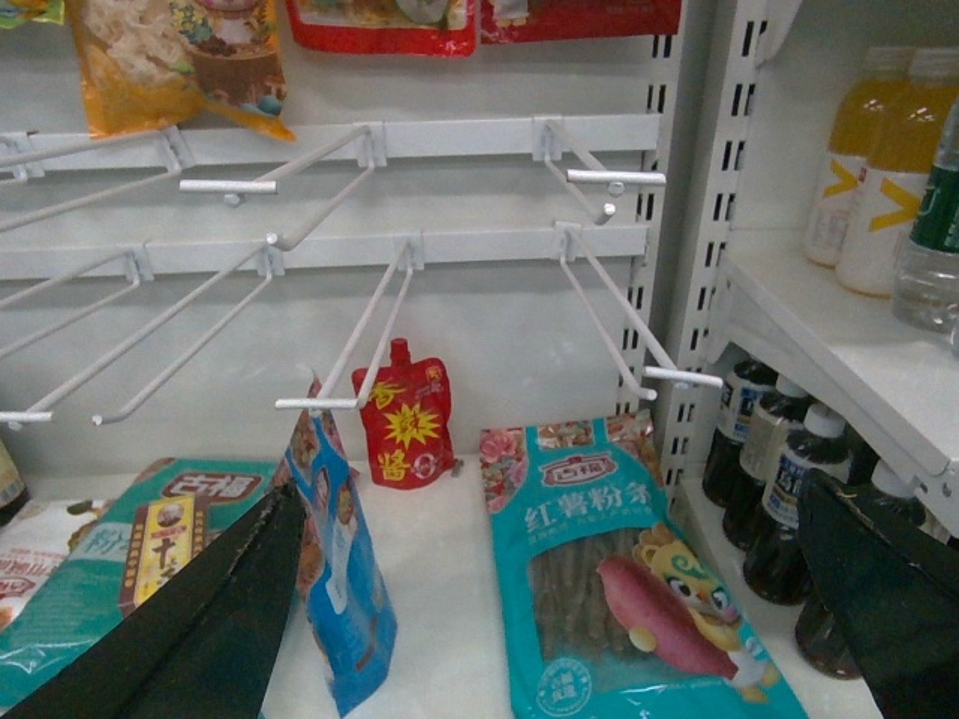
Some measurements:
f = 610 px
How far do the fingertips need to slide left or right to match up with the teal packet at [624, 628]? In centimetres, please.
9.3 cm right
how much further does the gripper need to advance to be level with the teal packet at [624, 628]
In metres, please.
0.220 m
